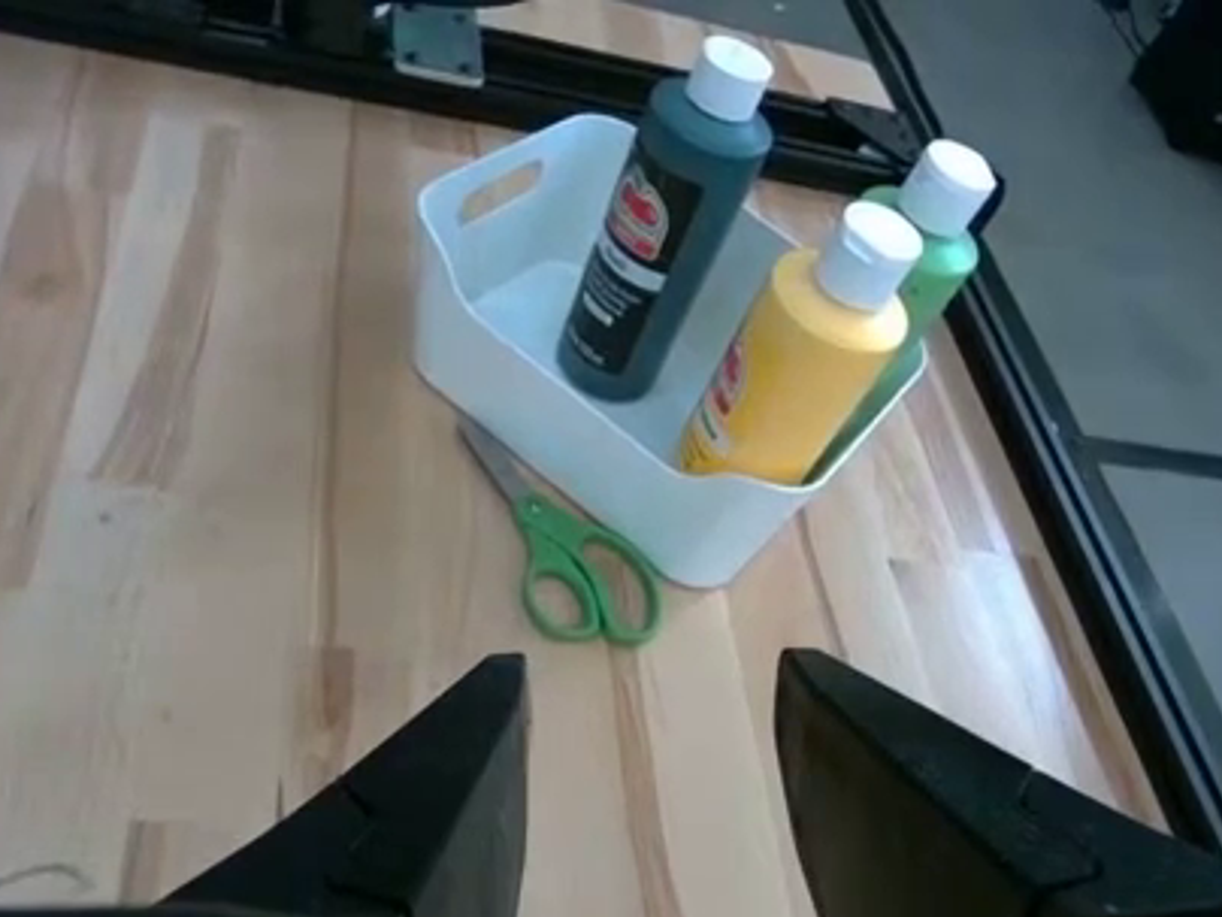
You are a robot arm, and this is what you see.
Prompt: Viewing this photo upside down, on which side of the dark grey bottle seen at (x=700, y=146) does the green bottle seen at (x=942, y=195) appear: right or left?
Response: left

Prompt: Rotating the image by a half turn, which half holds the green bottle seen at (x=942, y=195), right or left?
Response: left

